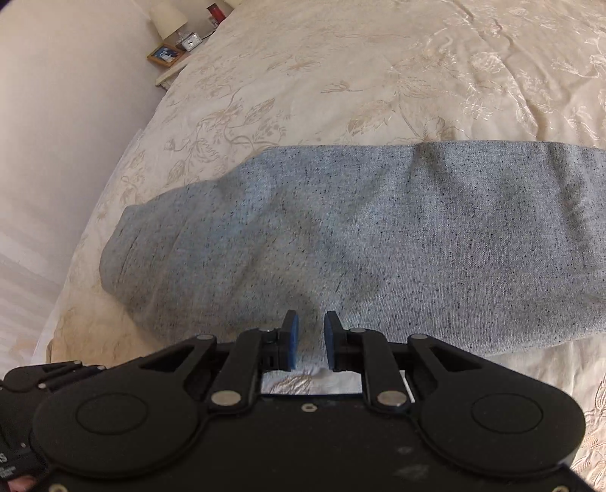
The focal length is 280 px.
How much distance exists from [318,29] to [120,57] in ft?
4.899

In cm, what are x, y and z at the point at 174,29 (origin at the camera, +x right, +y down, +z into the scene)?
(-86.0, -139.2, 119.1)

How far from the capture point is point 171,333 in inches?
10.48

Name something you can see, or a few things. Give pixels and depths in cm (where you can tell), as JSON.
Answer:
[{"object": "lamp", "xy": [168, 19]}, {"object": "clock", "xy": [191, 41], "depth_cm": 125.4}, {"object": "nightstand", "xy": [170, 72], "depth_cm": 129.0}]

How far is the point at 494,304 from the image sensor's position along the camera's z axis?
0.541 ft

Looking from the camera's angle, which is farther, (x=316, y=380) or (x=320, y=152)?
(x=320, y=152)

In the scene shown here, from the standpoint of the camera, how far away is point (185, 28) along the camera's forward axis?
1.267m

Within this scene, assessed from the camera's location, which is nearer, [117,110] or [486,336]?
[486,336]

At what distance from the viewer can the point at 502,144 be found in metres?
0.200

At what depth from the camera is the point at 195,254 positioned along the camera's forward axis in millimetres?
293

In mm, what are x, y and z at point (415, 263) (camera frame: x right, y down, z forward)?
(79, 10, 202)

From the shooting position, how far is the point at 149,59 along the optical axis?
1281 millimetres

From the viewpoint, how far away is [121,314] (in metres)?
0.347

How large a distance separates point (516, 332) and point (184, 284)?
31.1cm

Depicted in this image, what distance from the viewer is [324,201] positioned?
0.257m

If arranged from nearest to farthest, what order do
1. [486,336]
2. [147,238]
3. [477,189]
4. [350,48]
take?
[486,336] → [477,189] → [147,238] → [350,48]

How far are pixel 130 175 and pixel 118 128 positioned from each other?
108.2 cm

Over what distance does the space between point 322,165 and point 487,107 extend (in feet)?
0.636
